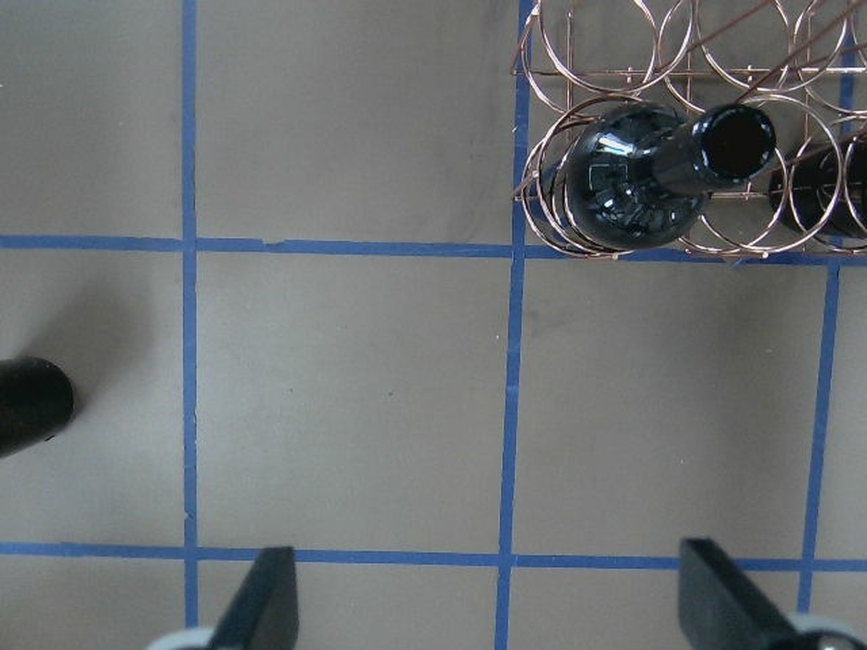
### Quick one: fingertip distance to the bottle located at <642, 169>? Measure in centimetres.
The bottle located at <642, 169> is 18.7 cm away.

